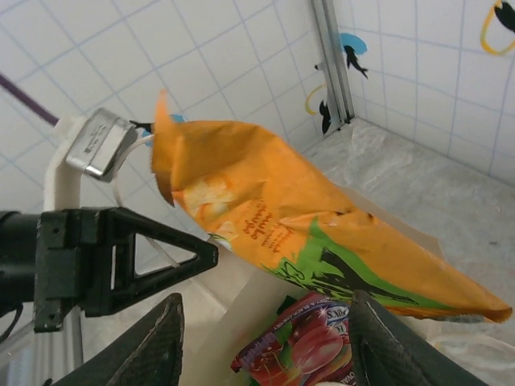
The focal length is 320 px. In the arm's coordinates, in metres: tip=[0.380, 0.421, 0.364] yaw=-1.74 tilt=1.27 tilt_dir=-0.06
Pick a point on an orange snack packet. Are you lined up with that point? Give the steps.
Orange snack packet: pixel (249, 189)
Going straight down, the gripper lands: below the image
Offset right in the image ≈ -0.013 m
Offset up in the image ≈ 0.068 m
Image right, in the arm's axes = (cos(yaw), sin(yaw)) = (cos(-1.74), sin(-1.74)) = (-0.168, -0.986)
Image up, in the arm's axes = (-sin(yaw), cos(yaw)) = (0.986, -0.168)
Move = offset right × image right + offset up × image up = -0.013 × (-0.168, -0.986) + 0.068 × (0.986, -0.168) = (0.069, 0.001) m
Target = tip + move = (0.380, 0.421) + (0.069, 0.001) = (0.449, 0.422) m
Length of the move = √(0.069² + 0.001²) = 0.069 m
Lined up (within 0.02 m)? 0.069 ≥ 0.02, so no
